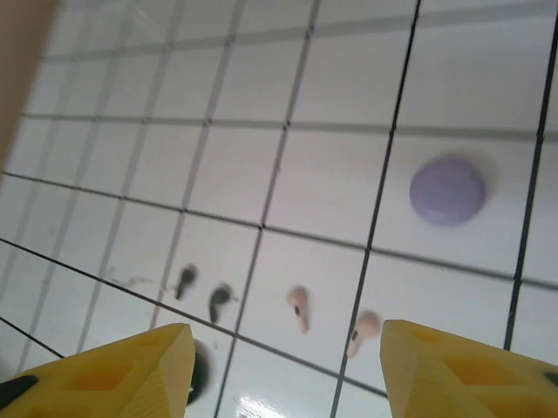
Question: Which direction, right or left, do you sweep the earbud near (367, 326) to get it farther from the gripper, as the camera sees it?
Answer: right

Question: If the items were listed from top to bottom as they appear in the image, would the lilac disc come after the earbud near (367, 326)?
Answer: no

Question: To get the earbud near (367, 326) out of the picture by the longest sideways route, do I slide it right or left?
Answer: left

Question: If a plan requires the lilac disc to be left of the gripper in the camera view, is that requirement met?
Answer: no

